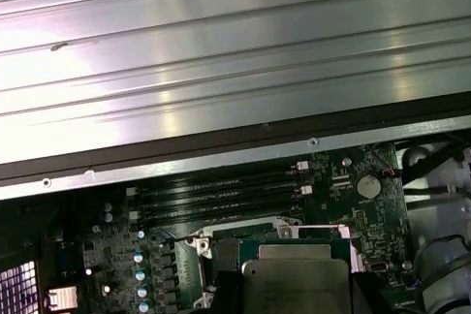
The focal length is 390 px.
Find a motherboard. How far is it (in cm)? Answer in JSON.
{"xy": [145, 246], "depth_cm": 33.5}
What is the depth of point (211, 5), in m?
0.388
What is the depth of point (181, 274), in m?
0.331
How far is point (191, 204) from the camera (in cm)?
33.7
